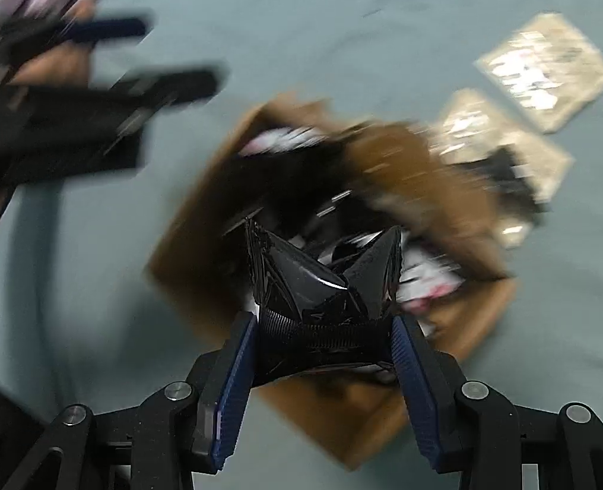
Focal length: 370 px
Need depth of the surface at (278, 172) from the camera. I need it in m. 0.186
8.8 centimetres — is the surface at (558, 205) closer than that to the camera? no
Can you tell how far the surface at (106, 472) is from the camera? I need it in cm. 6.7
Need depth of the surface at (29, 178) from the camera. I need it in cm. 9.8
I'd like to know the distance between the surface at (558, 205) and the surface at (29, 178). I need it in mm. 278
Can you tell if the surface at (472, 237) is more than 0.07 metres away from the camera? yes
